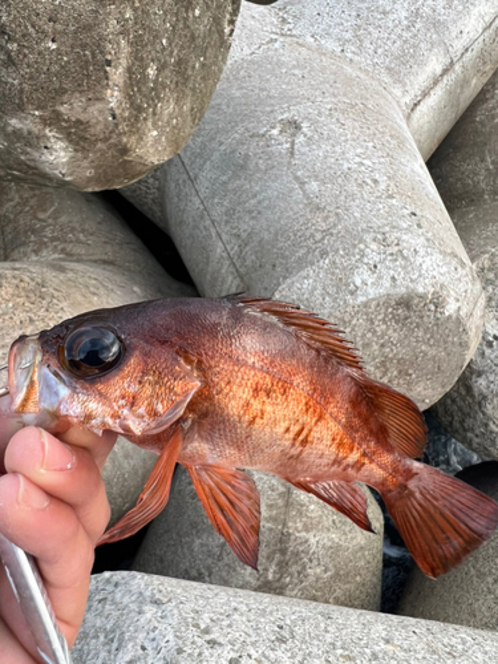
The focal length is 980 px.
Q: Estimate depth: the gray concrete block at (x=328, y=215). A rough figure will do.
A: 1.9 metres
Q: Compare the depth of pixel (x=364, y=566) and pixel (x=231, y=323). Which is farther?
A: pixel (x=364, y=566)
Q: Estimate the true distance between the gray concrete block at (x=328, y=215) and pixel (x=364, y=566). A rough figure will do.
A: 0.7 metres
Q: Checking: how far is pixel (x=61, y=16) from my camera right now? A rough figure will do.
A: 1.6 metres
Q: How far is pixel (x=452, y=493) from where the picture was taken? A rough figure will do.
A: 1.4 metres
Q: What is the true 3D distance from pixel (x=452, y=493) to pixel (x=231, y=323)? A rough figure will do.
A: 0.4 metres
